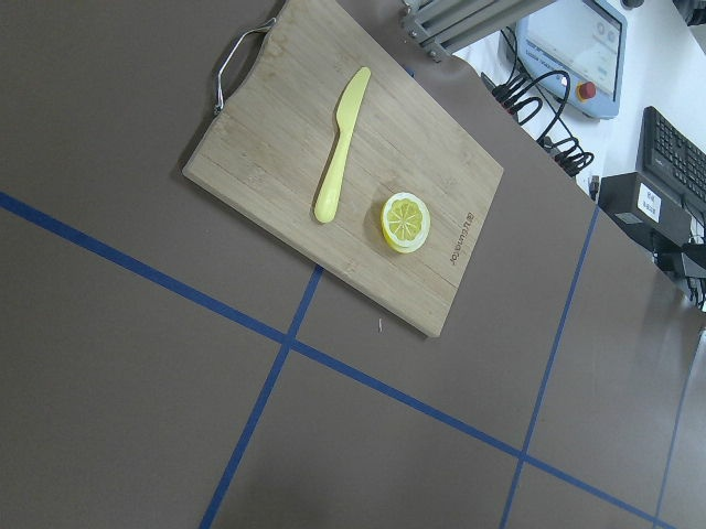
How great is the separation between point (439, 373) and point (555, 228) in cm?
29.2

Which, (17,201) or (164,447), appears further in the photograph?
(164,447)

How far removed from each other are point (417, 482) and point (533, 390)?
0.732 feet

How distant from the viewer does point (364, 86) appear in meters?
0.532

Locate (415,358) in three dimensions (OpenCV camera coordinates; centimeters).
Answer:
(7.1, 10.4, 58.6)

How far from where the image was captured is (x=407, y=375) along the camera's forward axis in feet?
1.901

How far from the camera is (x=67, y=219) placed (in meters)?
0.395

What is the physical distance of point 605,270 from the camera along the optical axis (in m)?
0.806

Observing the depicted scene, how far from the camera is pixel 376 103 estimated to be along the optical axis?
54.5cm

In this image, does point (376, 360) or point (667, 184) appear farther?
point (667, 184)

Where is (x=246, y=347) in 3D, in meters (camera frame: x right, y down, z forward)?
(-0.099, 0.074, 0.474)

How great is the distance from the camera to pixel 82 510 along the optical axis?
1.299 ft

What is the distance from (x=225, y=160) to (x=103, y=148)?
0.097 m

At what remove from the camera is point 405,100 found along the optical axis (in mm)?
567

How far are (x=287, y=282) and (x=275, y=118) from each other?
0.509 feet

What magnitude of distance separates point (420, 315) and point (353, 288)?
0.089 metres

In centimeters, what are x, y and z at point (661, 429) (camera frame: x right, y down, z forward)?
(54.0, 28.4, 89.7)

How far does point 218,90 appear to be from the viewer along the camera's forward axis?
0.456m

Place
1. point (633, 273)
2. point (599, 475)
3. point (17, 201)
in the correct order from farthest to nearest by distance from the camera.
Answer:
1. point (633, 273)
2. point (599, 475)
3. point (17, 201)

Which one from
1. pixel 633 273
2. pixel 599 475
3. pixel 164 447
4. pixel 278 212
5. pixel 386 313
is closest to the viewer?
pixel 164 447

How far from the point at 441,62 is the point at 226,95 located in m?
0.280

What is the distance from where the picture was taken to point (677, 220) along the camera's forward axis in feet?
3.347
